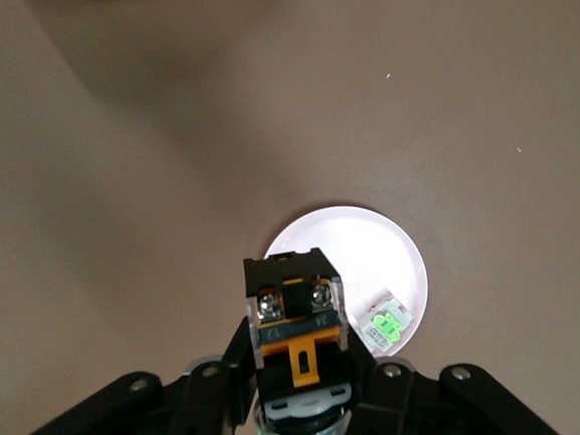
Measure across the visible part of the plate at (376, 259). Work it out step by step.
Actual size ≈ 17.3 cm
Edges: (302, 216), (422, 316)
Size in pixels = sqrt((422 - 302)^2 + (316 - 216)^2) = 156 px
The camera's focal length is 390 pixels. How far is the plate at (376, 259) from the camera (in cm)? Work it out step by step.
Distance from the camera = focal length * actual size / size in pixels = 390 * 17.3 / 156 = 43.2 cm
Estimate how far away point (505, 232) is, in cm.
43.5
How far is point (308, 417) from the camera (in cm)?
11.3
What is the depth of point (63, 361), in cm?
44.1
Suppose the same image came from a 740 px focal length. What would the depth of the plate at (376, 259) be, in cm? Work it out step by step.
Distance from the camera = focal length * actual size / size in pixels = 740 * 17.3 / 156 = 82.1 cm
